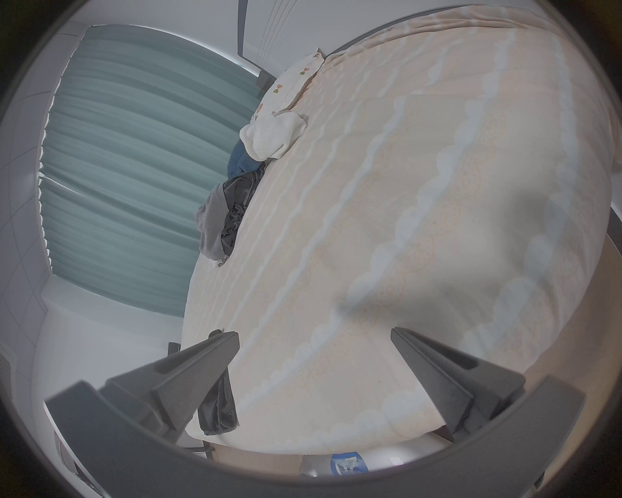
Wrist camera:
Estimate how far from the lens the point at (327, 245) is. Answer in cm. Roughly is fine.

16

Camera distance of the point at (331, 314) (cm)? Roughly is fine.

13

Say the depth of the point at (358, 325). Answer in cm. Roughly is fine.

11

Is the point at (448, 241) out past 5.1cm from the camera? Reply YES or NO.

YES.

